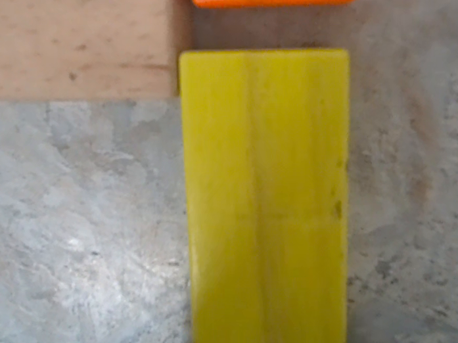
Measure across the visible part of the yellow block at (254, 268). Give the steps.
Actual size: about 2.9 cm
Endpoints: (190, 268), (346, 268)
Size in the image = 346 - 190 = 156 px
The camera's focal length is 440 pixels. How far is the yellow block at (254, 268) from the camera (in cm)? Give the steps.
Depth = focal length * actual size / size in the image = 440 * 2.9 / 156 = 8.2 cm
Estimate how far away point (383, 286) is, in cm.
9.8
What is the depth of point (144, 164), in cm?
9.7
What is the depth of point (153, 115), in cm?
9.5
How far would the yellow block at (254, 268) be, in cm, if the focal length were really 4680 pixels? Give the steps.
Depth = focal length * actual size / size in the image = 4680 * 2.9 / 156 = 87.0 cm
